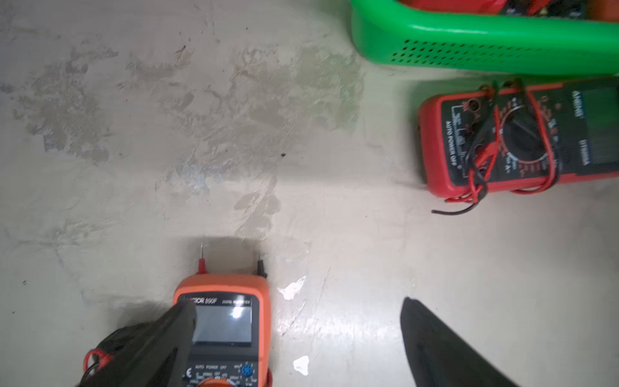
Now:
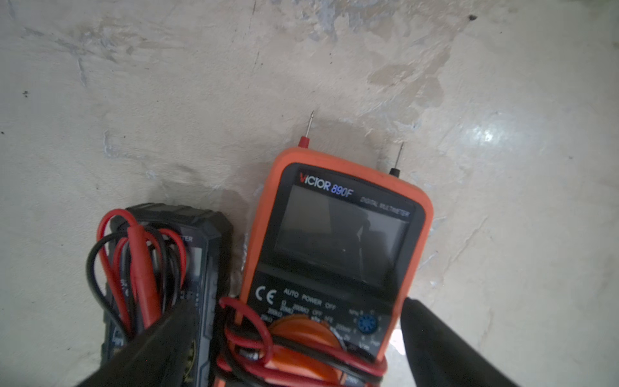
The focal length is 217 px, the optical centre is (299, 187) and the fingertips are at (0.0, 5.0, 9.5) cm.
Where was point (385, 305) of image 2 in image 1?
[253, 356]
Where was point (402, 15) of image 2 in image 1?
[243, 165]
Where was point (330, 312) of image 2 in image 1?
[224, 370]
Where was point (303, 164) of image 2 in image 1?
[187, 293]
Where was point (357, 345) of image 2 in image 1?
[245, 385]
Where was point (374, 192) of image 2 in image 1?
[228, 295]
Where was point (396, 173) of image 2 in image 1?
[261, 263]
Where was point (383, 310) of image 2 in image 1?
[253, 359]
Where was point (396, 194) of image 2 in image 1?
[240, 293]
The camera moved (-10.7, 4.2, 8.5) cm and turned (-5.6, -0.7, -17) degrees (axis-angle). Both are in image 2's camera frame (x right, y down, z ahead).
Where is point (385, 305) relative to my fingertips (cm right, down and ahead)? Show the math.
In image 1: (253, 356)
Lens distortion: small
Without the rotation = (253, 356) rotated by (5.6, 0.7, 17) degrees = (217, 305)
Parallax in x = 217 - 385 = -168 px
Pixels from centre = 217 - 299 = -82 px
Depth = (focal length * move right - pixels from centre * move ahead) / parallax = (217 * (-10.7) - (-82) * 8.5) / (-168) = (-2321.9 - (-697)) / (-168) = -1624.9 / (-168) = 9.7 cm
Right of the camera ≈ 3.9 cm
Down from the camera ≈ 4.9 cm
From the fingertips = (right, down, depth) - fingertips = (3.9, 4.9, 9.7) - (0.0, 5.0, 9.5) = (3.9, -0.1, 0.2) cm
Would closing now pinch that exact spot? maybe
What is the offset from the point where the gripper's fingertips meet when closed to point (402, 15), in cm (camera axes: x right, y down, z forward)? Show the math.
In image 1: (243, 165)
Lens distortion: small
Without the rotation = (243, 165) rotated by (5.6, 0.7, 17) degrees = (257, 128)
Parallax in x = 257 - 402 = -145 px
Pixels from centre = 257 - 299 = -42 px
Depth = (focal length * move right - pixels from centre * move ahead) / parallax = (217 * (-10.7) - (-42) * 8.5) / (-145) = (-2321.9 - (-357)) / (-145) = -1964.9 / (-145) = 13.6 cm
Right of the camera ≈ 6.5 cm
Down from the camera ≈ -10.2 cm
From the fingertips = (right, down, depth) - fingertips = (6.5, -10.2, 13.6) - (0.0, 5.0, 9.5) = (6.5, -15.2, 4.1) cm
Would closing now pinch that exact spot? no
